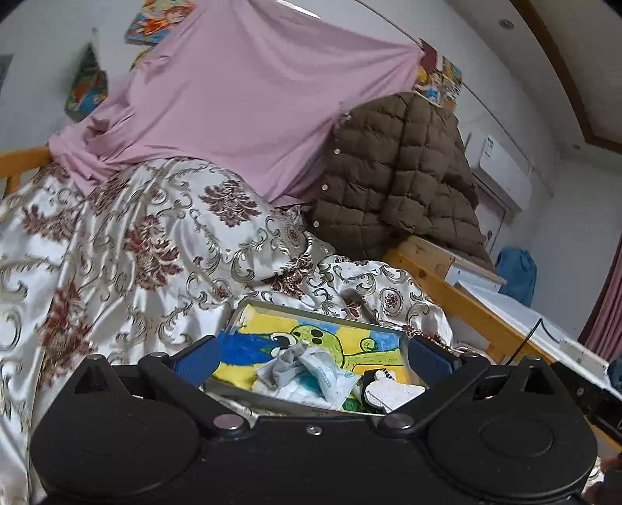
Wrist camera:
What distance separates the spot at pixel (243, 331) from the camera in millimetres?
541 mm.
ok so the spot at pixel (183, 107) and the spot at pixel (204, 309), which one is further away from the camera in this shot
The spot at pixel (183, 107).
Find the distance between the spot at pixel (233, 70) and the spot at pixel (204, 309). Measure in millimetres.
912 mm.
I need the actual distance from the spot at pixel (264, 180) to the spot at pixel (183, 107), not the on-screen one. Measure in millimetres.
444 mm.
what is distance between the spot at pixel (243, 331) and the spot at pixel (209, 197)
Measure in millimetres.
391 mm.
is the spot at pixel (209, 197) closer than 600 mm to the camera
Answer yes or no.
No.
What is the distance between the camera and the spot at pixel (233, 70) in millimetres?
895 mm.
